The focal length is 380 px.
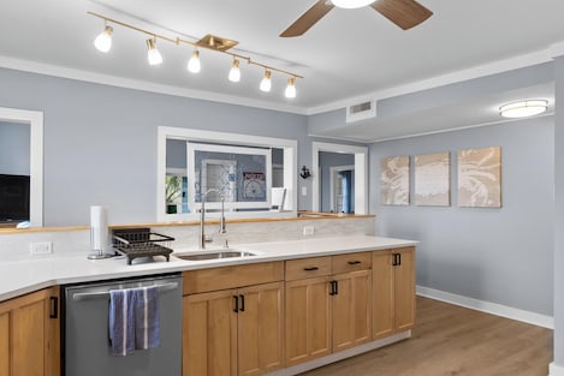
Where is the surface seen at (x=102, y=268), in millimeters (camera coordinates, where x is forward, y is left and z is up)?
(2090, 1034, -464)

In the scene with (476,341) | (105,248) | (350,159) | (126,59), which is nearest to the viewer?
(105,248)

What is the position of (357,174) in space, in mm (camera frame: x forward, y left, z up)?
(6069, -1167, 206)

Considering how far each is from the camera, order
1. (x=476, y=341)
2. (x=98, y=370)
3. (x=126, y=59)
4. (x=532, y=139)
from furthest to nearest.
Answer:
(x=532, y=139) > (x=476, y=341) > (x=126, y=59) > (x=98, y=370)

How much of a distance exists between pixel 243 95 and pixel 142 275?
271 centimetres

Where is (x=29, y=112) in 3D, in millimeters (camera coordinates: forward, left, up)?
(3066, 2168, 650)

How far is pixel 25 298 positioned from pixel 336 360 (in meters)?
2.34

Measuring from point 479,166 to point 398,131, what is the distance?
1.01 meters

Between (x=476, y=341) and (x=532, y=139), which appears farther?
(x=532, y=139)

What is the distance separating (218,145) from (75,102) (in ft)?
5.58

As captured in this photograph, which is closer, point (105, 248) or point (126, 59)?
point (105, 248)

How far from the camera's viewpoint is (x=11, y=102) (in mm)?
2988

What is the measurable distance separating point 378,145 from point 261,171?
6.35ft

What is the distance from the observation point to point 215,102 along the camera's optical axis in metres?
4.21

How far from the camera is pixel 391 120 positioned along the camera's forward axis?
14.3ft

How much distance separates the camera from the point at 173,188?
5.48 metres

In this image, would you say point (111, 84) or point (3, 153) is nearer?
point (111, 84)

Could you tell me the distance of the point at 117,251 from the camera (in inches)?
97.6

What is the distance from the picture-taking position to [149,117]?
375 cm

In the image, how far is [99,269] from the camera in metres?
2.05

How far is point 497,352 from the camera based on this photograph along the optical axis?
11.3ft

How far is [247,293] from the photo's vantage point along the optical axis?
8.23ft

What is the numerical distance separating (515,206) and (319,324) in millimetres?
2857
